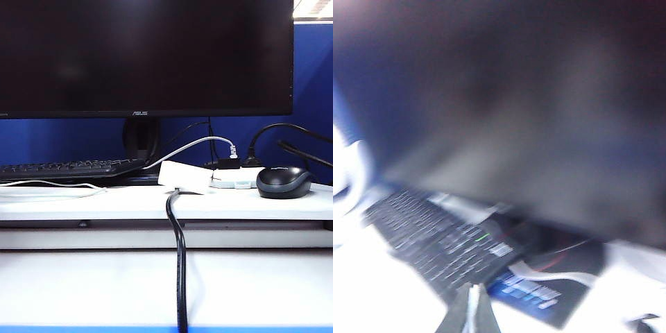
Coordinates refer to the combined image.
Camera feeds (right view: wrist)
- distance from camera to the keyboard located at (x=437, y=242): 61.4 cm
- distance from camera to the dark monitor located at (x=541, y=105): 33.4 cm
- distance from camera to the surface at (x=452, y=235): 61.7 cm
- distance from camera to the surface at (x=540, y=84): 32.1 cm
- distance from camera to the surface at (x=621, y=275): 50.6 cm
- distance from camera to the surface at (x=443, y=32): 35.0 cm
